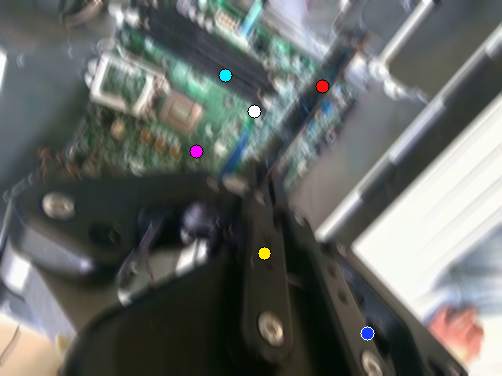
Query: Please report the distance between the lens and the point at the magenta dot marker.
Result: 36.7 cm
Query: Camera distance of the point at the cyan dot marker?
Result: 32.1 cm
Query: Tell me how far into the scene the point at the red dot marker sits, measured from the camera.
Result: 14.4 cm
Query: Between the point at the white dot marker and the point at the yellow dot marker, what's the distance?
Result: 27.9 cm
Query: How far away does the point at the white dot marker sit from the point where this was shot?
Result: 34.4 cm
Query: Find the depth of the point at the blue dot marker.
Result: 7.1 cm
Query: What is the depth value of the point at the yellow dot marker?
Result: 8.4 cm
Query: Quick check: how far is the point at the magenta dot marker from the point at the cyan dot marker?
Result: 9.4 cm
